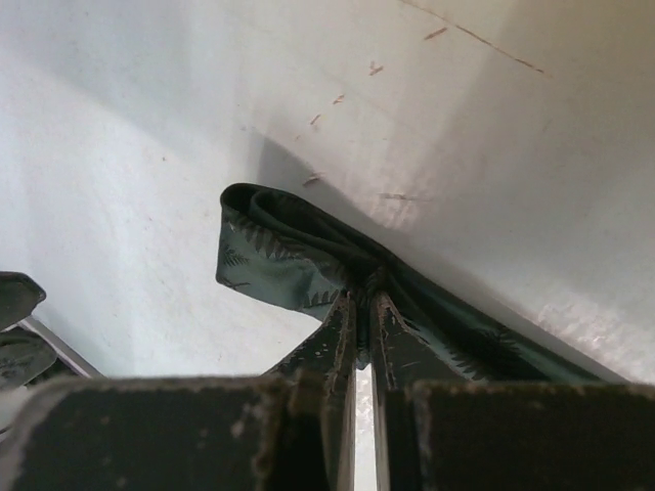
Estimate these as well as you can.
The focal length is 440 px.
Which is closest to the camera between the spot at <223, 59> and the spot at <74, 226>?
=> the spot at <223, 59>
Is the spot at <178, 189> nearer to the camera than the spot at <112, 198>, or the other way round?
=> the spot at <178, 189>
What is the distance between the camera and the spot at <377, 177>? Roughly is fine. Don't use digits.
=> fourteen centimetres
Find which of the spot at <108, 103> and the spot at <473, 358> lies farther from the camera.
=> the spot at <108, 103>
Measure how far the spot at <377, 177> and the spot at <178, 189> are from each other. Roughly is fine. Don't use digits.
=> ten centimetres
What is the direct line distance between the spot at <223, 59> and the spot at <74, 226>? Roughly is fine. Don't use digits.
=> sixteen centimetres
